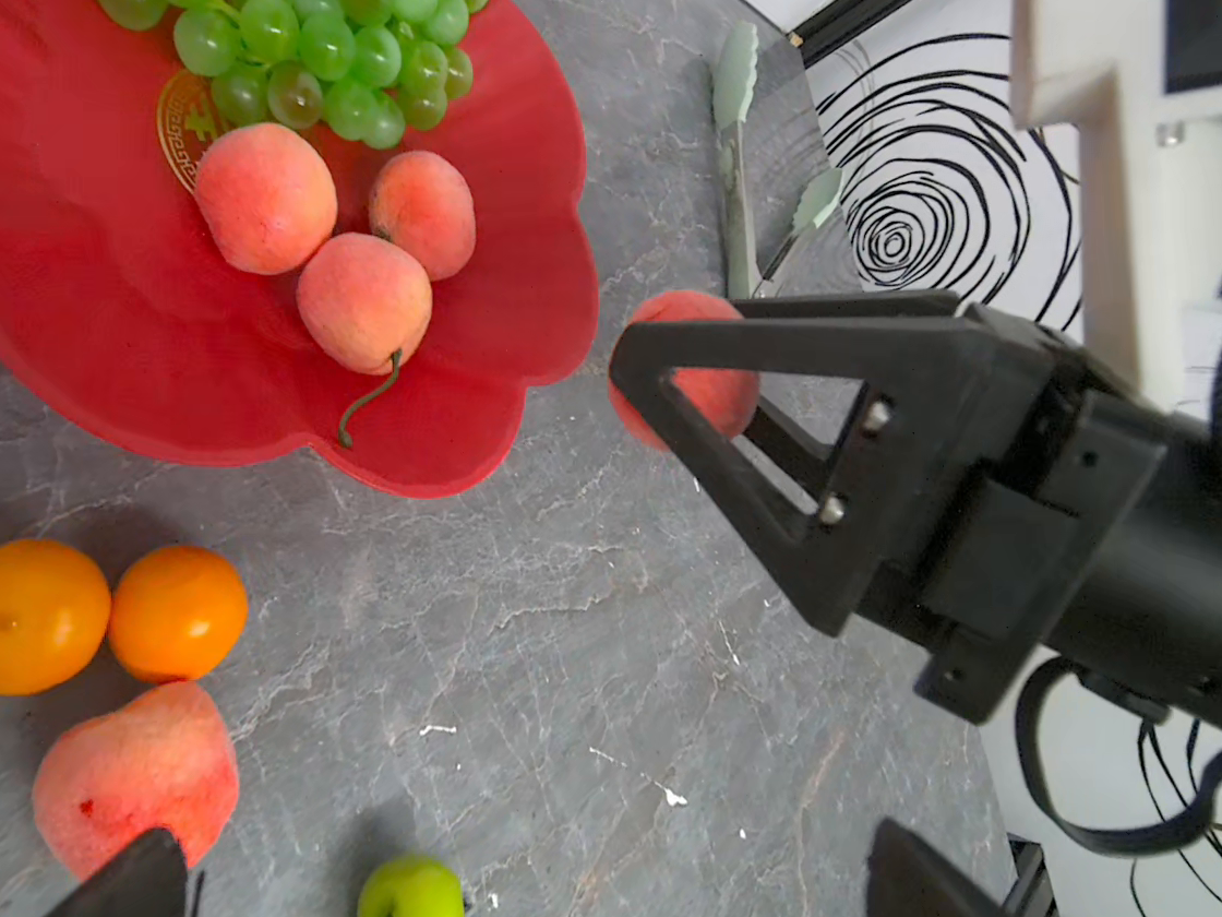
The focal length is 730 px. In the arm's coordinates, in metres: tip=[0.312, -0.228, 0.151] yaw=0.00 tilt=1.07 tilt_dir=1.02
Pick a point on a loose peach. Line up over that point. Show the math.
Loose peach: at (136, 779)
Spot straight below the gripper: (207, 809)
Error right in the picture ≈ -0.017 m
Error up in the picture ≈ 0.006 m
Picture right, in the arm's axes = (cos(yaw), sin(yaw)) = (cos(0.00), sin(0.00)) = (1.000, 0.000)
Picture up, in the arm's axes = (-sin(yaw), cos(yaw)) = (0.000, 1.000)
Move = error right × picture right + error up × picture up = -0.017 × (1.000, 0.000) + 0.006 × (0.000, 1.000) = (-0.017, 0.006) m
Target = tip + move = (0.312, -0.228) + (-0.017, 0.006) = (0.295, -0.222) m
Distance to move = √((-0.017)² + 0.006²) = 0.018 m
Already lined up (within 0.02 m)? 0.018 < 0.02, so yes
